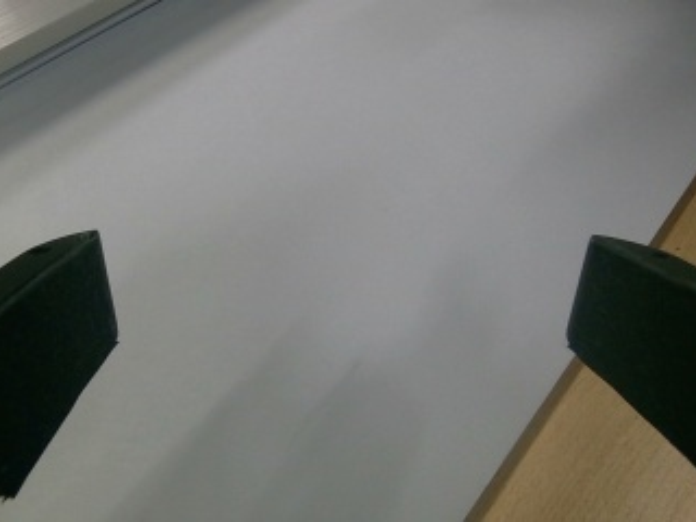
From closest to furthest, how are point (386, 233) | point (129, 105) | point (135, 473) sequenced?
1. point (135, 473)
2. point (386, 233)
3. point (129, 105)

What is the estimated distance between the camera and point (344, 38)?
0.23 meters

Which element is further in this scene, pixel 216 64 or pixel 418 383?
pixel 216 64

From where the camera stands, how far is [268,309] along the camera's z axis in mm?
147

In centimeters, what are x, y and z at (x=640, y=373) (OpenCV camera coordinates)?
(4.8, 1.9, 8.2)

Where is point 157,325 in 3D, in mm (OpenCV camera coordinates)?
(-60, 20, 143)

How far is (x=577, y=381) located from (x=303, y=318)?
8.1 cm

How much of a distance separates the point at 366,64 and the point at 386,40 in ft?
0.07

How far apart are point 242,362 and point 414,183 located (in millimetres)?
90

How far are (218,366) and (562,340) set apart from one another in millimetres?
102

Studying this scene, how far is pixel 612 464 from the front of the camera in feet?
0.42

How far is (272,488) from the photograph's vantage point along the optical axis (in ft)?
0.39

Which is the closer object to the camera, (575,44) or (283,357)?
(283,357)

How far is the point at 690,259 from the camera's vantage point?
0.17 metres

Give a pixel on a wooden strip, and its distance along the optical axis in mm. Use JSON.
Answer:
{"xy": [610, 457], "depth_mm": 129}

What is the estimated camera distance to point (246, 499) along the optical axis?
11.8 centimetres

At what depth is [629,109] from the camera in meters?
0.20

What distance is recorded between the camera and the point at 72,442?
0.12m
